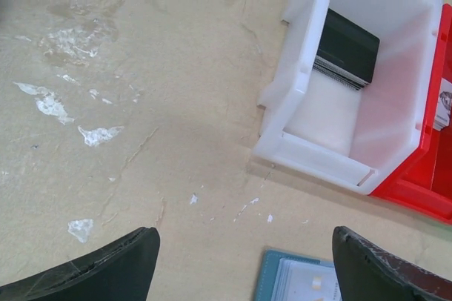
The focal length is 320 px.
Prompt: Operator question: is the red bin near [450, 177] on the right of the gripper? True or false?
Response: True.

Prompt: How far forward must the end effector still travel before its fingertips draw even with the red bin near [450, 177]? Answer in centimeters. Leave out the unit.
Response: 15.7

